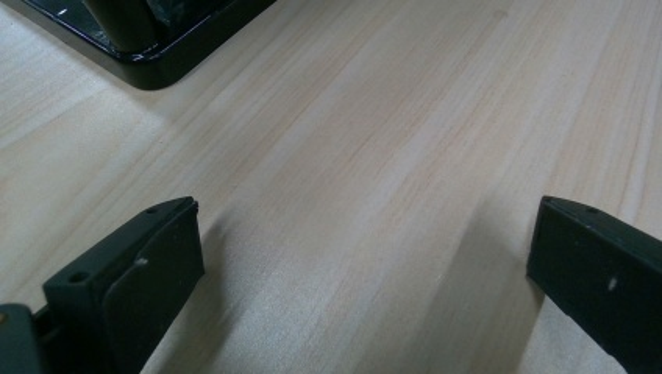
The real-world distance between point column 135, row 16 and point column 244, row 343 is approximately 10.6 centimeters.
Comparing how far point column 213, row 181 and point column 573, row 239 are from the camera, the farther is point column 213, row 181.
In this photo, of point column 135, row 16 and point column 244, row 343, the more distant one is point column 135, row 16.
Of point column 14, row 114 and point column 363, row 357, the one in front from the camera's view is point column 363, row 357.
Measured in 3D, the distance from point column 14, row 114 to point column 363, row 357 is 14.3 centimeters.
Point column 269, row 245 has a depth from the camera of 10.0 centimeters.
